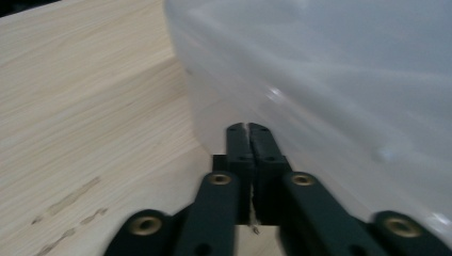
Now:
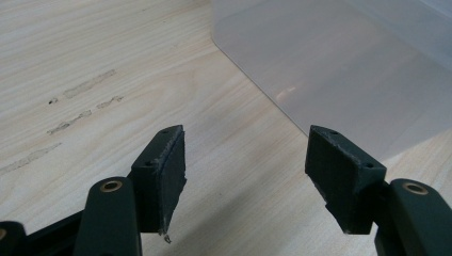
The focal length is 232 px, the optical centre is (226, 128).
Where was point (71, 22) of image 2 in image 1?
[59, 125]
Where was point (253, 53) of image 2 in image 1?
hidden
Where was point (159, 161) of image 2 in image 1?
on the gripper
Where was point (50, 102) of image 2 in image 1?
[33, 222]
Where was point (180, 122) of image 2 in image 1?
hidden
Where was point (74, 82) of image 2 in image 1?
[58, 195]
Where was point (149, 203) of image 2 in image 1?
on the gripper
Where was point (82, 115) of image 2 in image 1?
[65, 235]
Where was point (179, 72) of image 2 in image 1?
[162, 173]
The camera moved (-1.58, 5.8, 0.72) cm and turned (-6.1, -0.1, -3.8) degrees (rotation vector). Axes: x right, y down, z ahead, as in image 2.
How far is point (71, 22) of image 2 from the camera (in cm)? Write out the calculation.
Match in image 1: (59, 125)
Lens distortion: small
With the camera's turn undone = (59, 125) rotated by (6.1, 0.1, 3.8) degrees = (59, 89)
Shift in y = 89 - 22 = 67 px
Pixels from centre = 89 - 128 = -39 px
Depth = (focal length * move down - pixels from centre * move ahead) / shift = (232 * 5.8 - (-39) * 0.72) / 67 = (1345.6 - (-28.08)) / 67 = 1373.68 / 67 = 20.5 cm
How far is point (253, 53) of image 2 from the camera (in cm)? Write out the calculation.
Match in image 1: hidden, so can't triangulate
Estimated depth: about 19.9 cm
